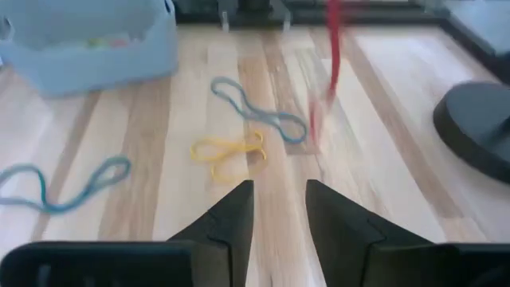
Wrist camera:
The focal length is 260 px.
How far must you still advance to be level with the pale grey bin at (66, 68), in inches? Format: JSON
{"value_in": 8.2}
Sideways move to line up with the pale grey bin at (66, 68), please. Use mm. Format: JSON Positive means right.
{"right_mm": -228}
